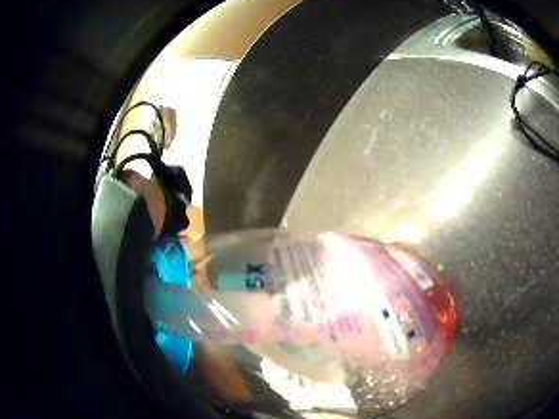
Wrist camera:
the spot at [464, 259] range from camera	5.4 cm
the spot at [464, 259] → the spot at [393, 182] length	11.3 cm
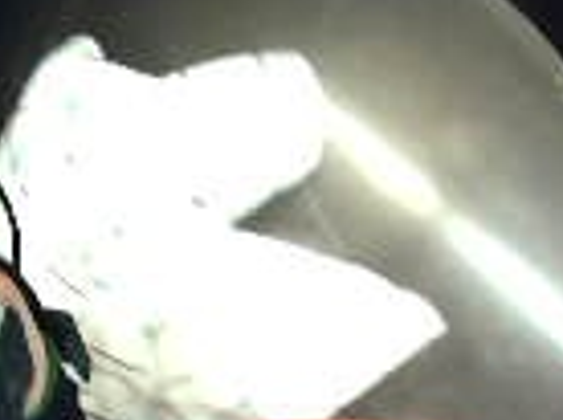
the spot at [475, 275] range from camera	26.4 cm
the spot at [169, 75] → the spot at [312, 409] length	32.3 cm
